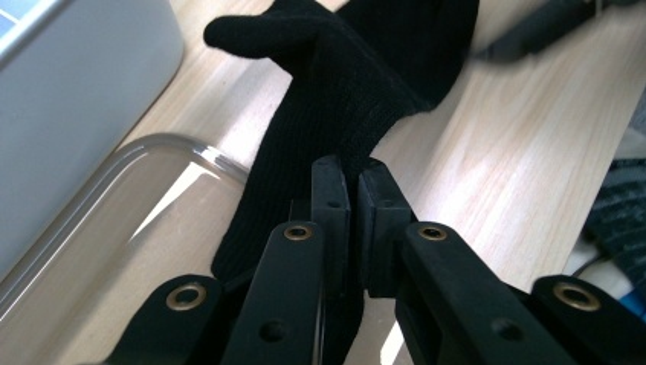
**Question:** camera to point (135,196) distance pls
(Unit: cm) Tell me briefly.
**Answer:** Relative to the camera, point (135,196) sits at a depth of 16.5 cm.

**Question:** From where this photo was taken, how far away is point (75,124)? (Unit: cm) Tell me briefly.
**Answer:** Point (75,124) appears at a camera distance of 13.8 cm.

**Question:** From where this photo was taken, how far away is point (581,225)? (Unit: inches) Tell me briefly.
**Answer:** Looking through the camera, point (581,225) is about 6.6 in away.

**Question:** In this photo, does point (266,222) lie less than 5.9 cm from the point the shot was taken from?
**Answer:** No

